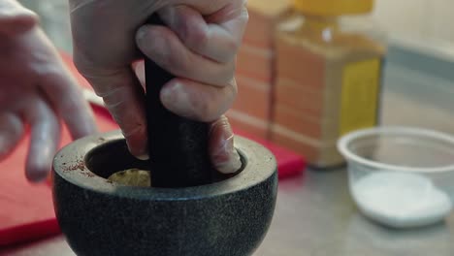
I need to know if the white powder in container is closer than 200 cm to the camera.
a: No
b: Yes
Answer: b
Which is at less depth: the mortar rim or the yellow label?
a: the mortar rim
b: the yellow label
Answer: a
What is the depth value of the black pestle?
a: 32.6 cm
b: 70.0 cm
c: 47.8 cm
Answer: b
Depth-wise, the spot at pixel column 96, row 76 or the spot at pixel column 270, row 29: which comes first?
a: the spot at pixel column 96, row 76
b: the spot at pixel column 270, row 29
Answer: a
Depth estimate for the spot at pixel column 199, row 151, please.
a: 71.2 cm
b: 598.2 cm
c: 294.3 cm
d: 144.8 cm
Answer: a
